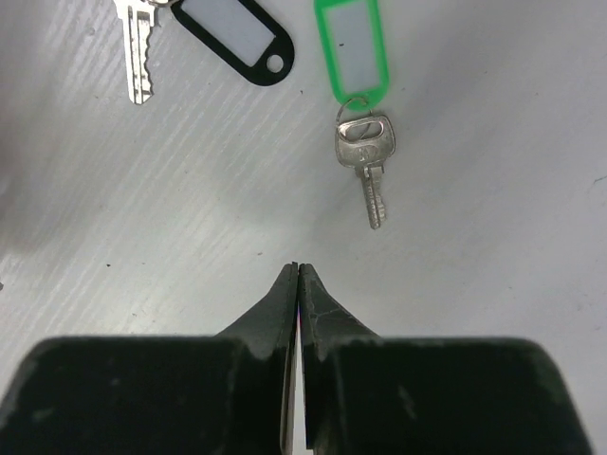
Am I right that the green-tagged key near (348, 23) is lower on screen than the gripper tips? No.
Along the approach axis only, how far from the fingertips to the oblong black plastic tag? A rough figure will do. Approx. 2 in.
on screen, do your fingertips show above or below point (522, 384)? Above.
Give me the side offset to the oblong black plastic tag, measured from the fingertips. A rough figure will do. Left by 1 in.
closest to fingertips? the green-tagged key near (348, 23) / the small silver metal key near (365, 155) The small silver metal key.
